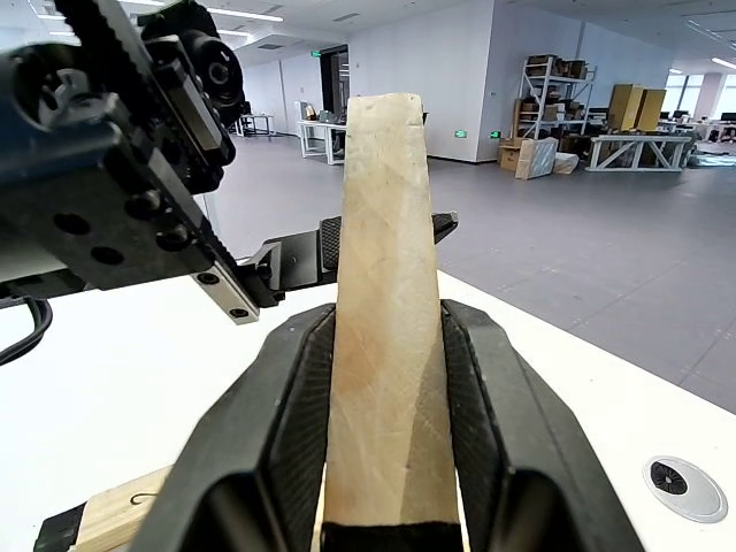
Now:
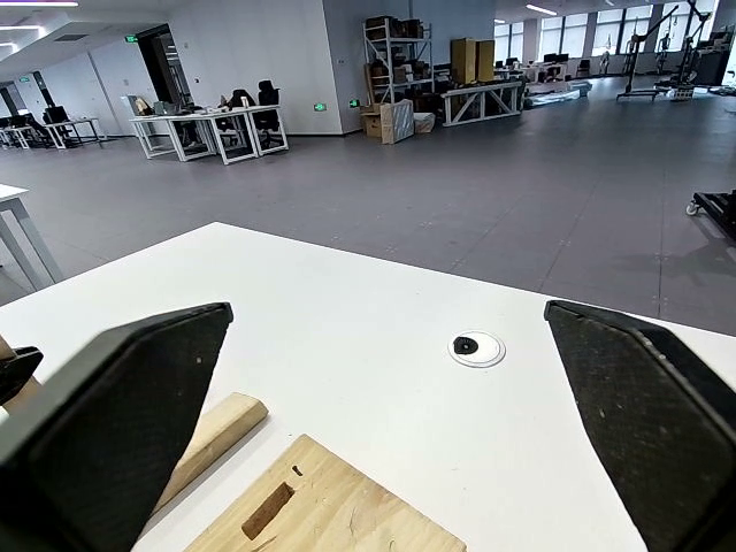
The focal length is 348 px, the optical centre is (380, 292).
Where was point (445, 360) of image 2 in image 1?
[645, 493]
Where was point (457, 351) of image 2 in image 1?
[656, 483]
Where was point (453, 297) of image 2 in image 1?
[644, 401]
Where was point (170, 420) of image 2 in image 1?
on the gripper
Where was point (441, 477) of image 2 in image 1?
out of view
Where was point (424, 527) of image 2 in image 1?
out of view
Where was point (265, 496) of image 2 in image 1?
out of view
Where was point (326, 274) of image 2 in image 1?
hidden
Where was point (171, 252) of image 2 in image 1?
hidden
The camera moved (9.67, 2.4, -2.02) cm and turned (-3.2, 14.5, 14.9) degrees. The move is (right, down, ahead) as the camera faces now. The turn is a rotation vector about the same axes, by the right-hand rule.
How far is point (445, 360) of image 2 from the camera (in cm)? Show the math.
Match in image 1: (645, 493)
Lens distortion: small
Corrected for the turn = (645, 493) rotated by (3.2, -14.5, -14.9) degrees = (554, 390)
Parallax in x = 554 - 445 = 109 px
Pixels from centre = 554 - 380 = 174 px
Depth = (focal length * move right - pixels from centre * move ahead) / parallax = (348 * 9.67 - 174 * (-2.02)) / 109 = (3365.16 - (-351.48)) / 109 = 3716.64 / 109 = 34.1 cm
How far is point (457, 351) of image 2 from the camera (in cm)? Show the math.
Match in image 1: (656, 483)
Lens distortion: small
Corrected for the turn = (656, 483) rotated by (3.2, -14.5, -14.9) degrees = (560, 379)
Parallax in x = 560 - 457 = 103 px
Pixels from centre = 560 - 380 = 180 px
Depth = (focal length * move right - pixels from centre * move ahead) / parallax = (348 * 9.67 - 180 * (-2.02)) / 103 = (3365.16 - (-363.6)) / 103 = 3728.76 / 103 = 36.2 cm
